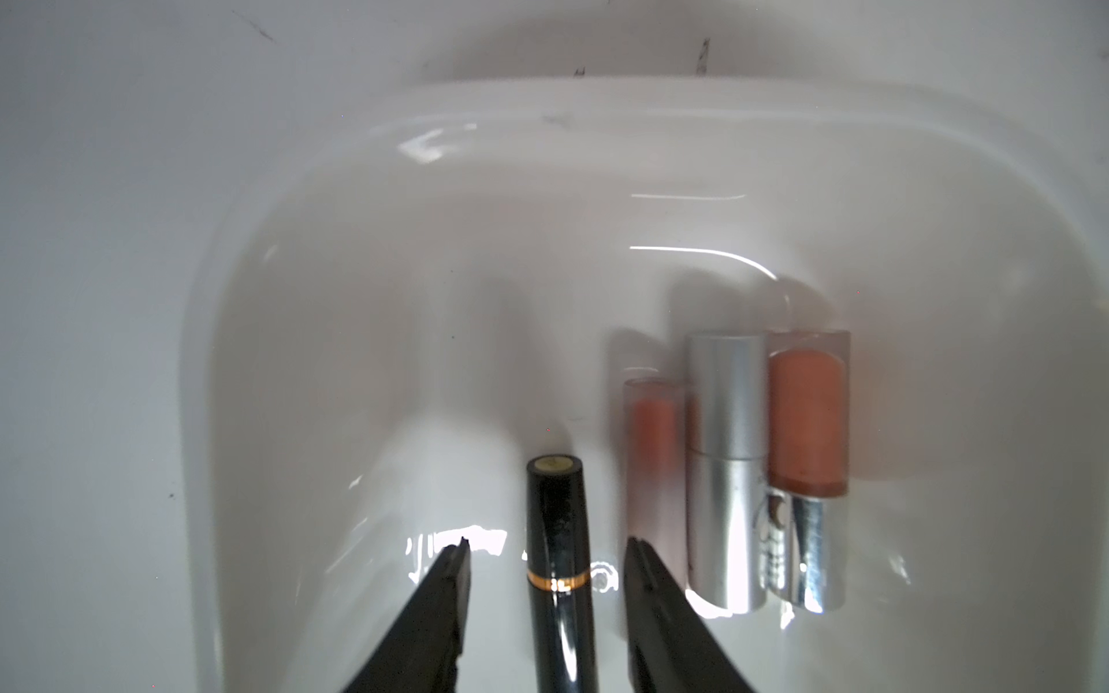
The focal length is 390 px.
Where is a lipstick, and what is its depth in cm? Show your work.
Location: (560, 590)
Opposite edges: (527, 576), (589, 573)
Span in the image = √((589 − 527)² + (576 − 573)²) = 62 px
Real span ≈ 1.9 cm
Depth = focal length × real span ÷ span in the image = 390 × 1.9 ÷ 62 = 12.0 cm
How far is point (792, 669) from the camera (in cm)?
13.4
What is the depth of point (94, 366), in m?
0.138
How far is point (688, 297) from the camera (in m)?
0.124
